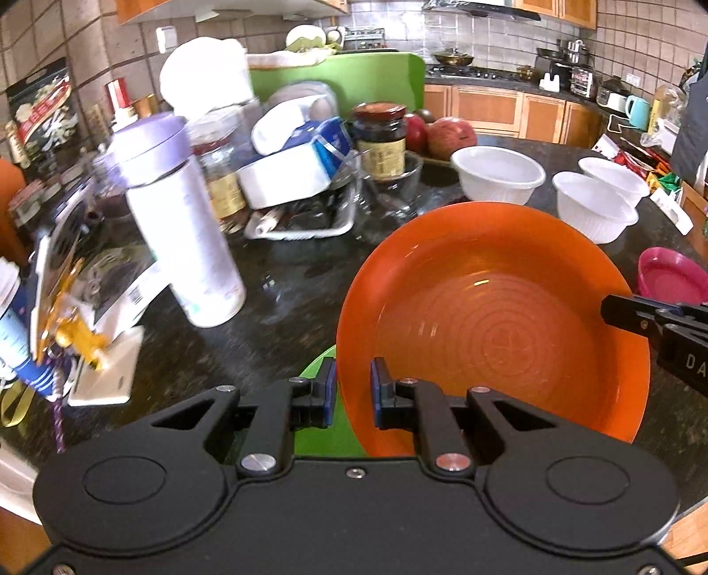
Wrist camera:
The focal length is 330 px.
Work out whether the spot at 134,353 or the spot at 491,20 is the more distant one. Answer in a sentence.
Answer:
From the camera's viewpoint, the farther of the spot at 134,353 and the spot at 491,20 is the spot at 491,20.
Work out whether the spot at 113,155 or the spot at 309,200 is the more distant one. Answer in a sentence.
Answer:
From the camera's viewpoint, the farther of the spot at 113,155 and the spot at 309,200 is the spot at 309,200.
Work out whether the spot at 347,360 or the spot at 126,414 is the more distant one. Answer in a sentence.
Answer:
From the camera's viewpoint, the farther of the spot at 347,360 and the spot at 126,414 is the spot at 126,414.
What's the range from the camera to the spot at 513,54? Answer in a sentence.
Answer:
The distance between the lens and the spot at 513,54 is 215.1 cm.
